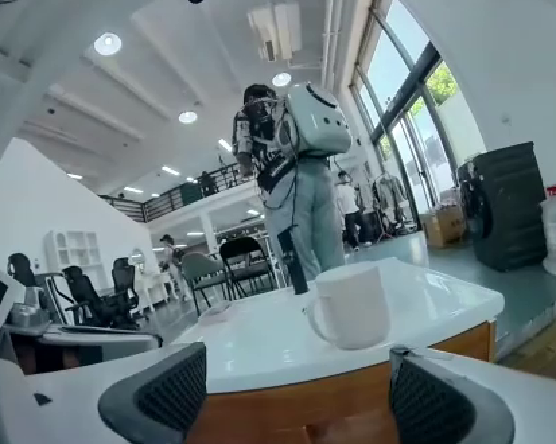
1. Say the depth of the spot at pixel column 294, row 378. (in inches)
Roughly 7.9 inches
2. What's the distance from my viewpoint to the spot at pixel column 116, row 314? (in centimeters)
Roughly 218.4 centimeters
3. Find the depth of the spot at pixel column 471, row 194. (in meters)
Roughly 1.159 meters
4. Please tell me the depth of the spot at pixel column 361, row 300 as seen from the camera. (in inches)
Roughly 8.0 inches
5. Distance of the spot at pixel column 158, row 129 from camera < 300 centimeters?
No
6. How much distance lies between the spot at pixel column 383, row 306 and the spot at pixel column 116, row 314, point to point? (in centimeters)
Roughly 322.9 centimeters
